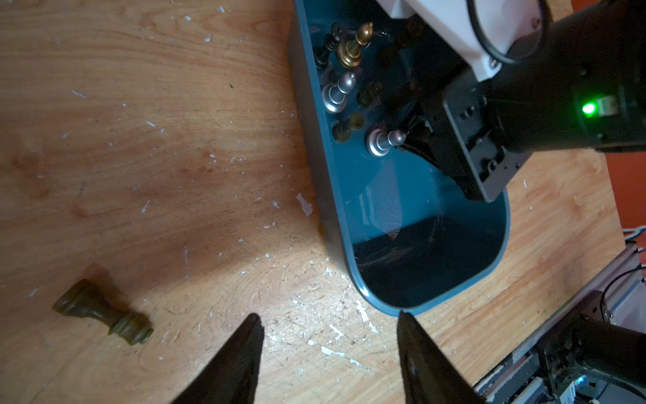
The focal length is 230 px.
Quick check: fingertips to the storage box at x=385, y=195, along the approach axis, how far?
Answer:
Around 13.8 cm.
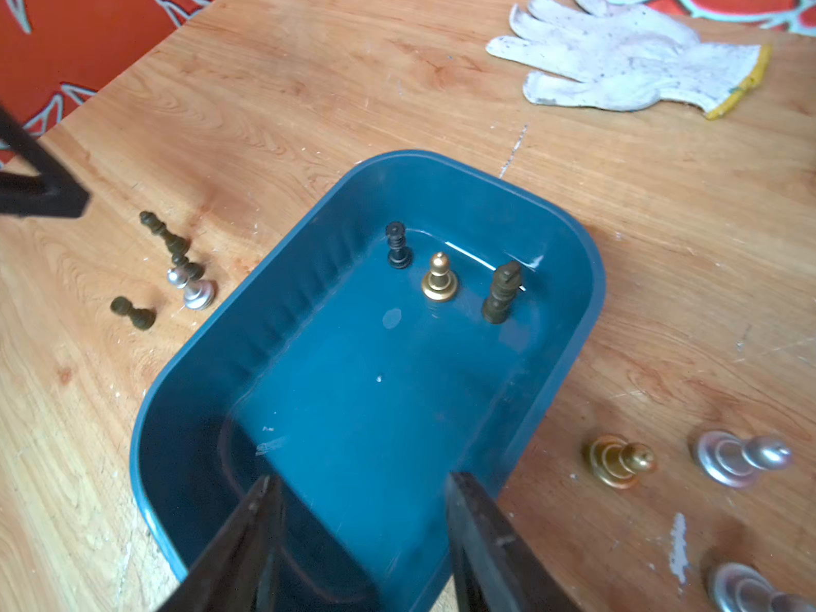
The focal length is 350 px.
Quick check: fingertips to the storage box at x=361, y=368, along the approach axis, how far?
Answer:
Around 13.1 cm.
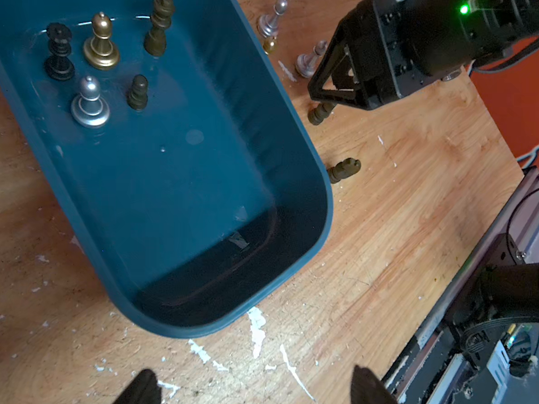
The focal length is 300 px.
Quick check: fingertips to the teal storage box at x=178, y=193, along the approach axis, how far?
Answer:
Around 15.9 cm.
